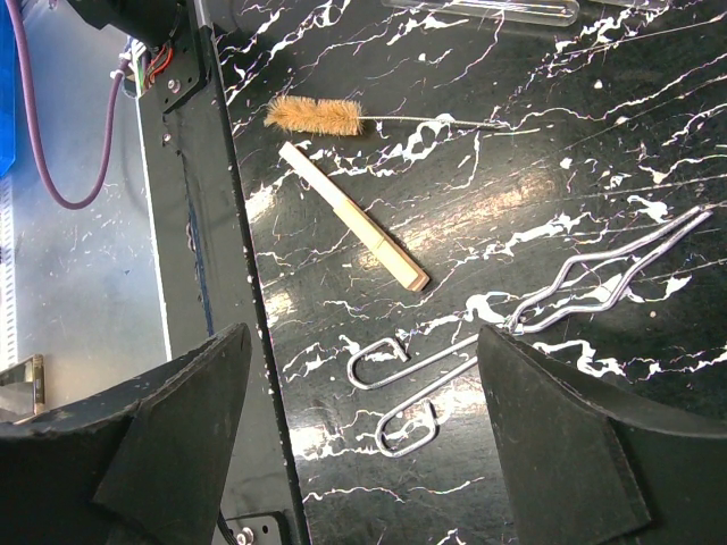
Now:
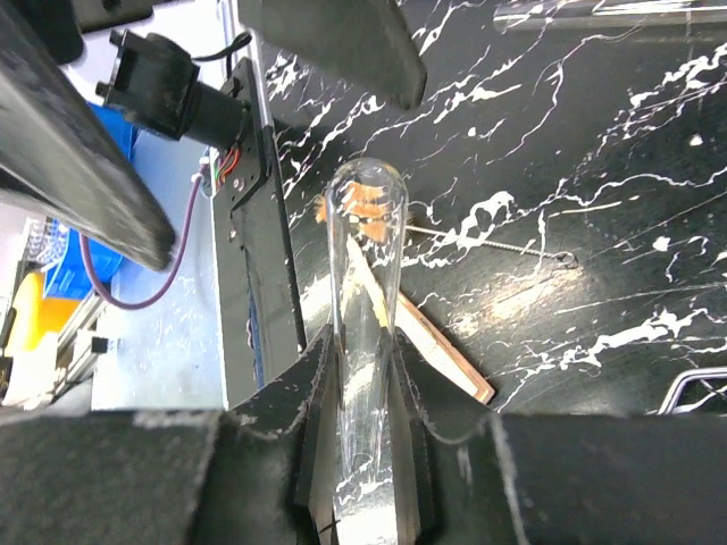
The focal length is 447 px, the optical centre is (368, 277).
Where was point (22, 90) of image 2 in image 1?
out of view
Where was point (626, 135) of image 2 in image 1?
[549, 75]
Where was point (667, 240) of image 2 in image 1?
[570, 160]
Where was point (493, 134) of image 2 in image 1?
[441, 62]
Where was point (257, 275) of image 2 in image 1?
[196, 180]
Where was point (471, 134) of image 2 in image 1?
[421, 59]
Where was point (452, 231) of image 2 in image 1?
[399, 145]
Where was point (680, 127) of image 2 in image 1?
[589, 73]
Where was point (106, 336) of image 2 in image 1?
[0, 245]
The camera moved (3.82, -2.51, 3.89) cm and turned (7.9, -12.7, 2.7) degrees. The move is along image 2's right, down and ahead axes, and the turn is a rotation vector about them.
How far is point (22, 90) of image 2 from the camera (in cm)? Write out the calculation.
Same point in image 1: out of view, so can't triangulate
Depth by eye ~ 6.8 cm
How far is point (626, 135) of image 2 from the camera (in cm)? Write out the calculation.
Same point in image 1: (549, 75)
Lens distortion: small
Without the rotation = (549, 75) rotated by (-7.9, 12.7, -2.7) degrees = (654, 115)
Shift in x = 654 - 626 = 28 px
Pixels from centre = 654 - 368 = 286 px
Depth = (focal length * move right - pixels from centre * move ahead) / shift = (447 * 3.82 - 286 * 3.89) / 28 = (1707.54 - 1112.54) / 28 = 595 / 28 = 21.2 cm
